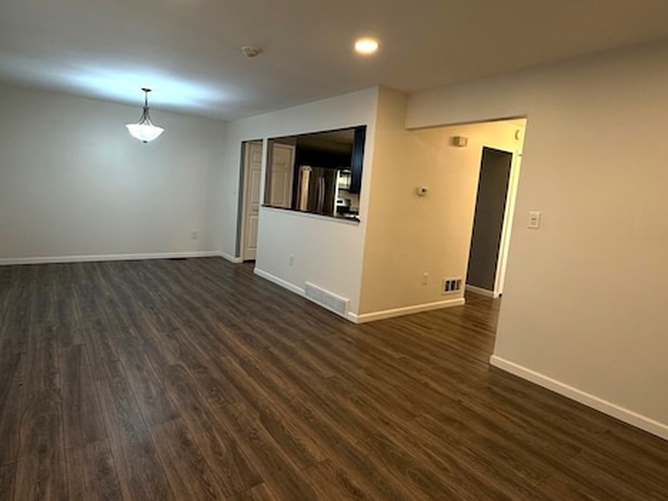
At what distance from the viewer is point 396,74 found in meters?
3.34

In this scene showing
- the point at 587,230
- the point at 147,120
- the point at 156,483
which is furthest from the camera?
the point at 147,120

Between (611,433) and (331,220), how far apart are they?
2.90 metres

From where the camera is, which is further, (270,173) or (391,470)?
(270,173)

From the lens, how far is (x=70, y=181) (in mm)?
5116

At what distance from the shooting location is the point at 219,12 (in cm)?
222

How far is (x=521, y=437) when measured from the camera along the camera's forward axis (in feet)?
7.89

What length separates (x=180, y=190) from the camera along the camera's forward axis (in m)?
6.13

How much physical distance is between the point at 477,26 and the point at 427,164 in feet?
6.51

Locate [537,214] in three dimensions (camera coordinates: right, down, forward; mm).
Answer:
(1560, -293, 3077)

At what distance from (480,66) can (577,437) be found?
2680mm

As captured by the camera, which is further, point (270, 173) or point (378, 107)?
point (270, 173)

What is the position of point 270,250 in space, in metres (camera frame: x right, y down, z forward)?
(-0.98, -0.02, 5.43)

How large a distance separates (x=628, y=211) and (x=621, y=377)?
3.64 feet

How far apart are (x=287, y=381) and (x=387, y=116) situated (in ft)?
8.94

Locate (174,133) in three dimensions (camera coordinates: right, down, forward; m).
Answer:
(-2.70, -1.97, 5.88)

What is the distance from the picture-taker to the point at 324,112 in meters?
4.35

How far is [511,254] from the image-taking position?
322 cm

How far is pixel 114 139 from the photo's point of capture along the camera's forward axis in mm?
5336

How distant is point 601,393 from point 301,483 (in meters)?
2.26

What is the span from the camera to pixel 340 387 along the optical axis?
2701 mm

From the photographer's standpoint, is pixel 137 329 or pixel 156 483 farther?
pixel 137 329

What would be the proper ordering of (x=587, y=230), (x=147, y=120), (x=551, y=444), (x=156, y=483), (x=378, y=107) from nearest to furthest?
(x=156, y=483) → (x=551, y=444) → (x=587, y=230) → (x=378, y=107) → (x=147, y=120)
